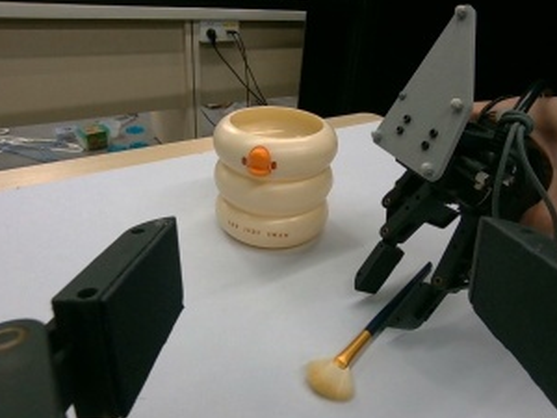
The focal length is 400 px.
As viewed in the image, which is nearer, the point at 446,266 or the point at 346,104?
the point at 446,266

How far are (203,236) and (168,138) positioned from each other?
1.692 metres

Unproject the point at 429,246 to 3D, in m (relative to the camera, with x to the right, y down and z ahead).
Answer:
(0.141, 0.035, 0.370)

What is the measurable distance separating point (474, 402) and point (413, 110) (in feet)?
0.575

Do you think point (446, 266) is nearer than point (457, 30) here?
No

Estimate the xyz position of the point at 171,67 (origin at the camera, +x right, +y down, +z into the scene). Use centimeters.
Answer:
(-43.7, -58.1, 168.0)

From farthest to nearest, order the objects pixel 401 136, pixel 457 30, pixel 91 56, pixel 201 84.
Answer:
pixel 201 84 → pixel 91 56 → pixel 401 136 → pixel 457 30

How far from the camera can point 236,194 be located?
0.329 metres

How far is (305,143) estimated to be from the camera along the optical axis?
1.005 ft

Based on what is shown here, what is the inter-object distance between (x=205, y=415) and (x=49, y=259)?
0.625 feet

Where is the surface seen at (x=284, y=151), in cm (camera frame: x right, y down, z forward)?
(0.5, -4.3, 30.2)

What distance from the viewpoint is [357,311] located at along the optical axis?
0.960 ft

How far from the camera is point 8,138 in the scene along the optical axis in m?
2.232

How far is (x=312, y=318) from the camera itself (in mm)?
284

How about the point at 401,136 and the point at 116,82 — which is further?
the point at 116,82

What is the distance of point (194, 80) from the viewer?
5.693 ft

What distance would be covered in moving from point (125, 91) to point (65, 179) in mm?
1329

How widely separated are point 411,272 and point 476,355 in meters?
0.088

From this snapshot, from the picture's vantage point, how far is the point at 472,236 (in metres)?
0.230

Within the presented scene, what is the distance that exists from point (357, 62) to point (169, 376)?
4.223ft

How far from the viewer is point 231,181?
33.0 centimetres

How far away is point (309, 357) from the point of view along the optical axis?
0.255 meters

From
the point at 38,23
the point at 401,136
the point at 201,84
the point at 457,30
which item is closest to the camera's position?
the point at 457,30
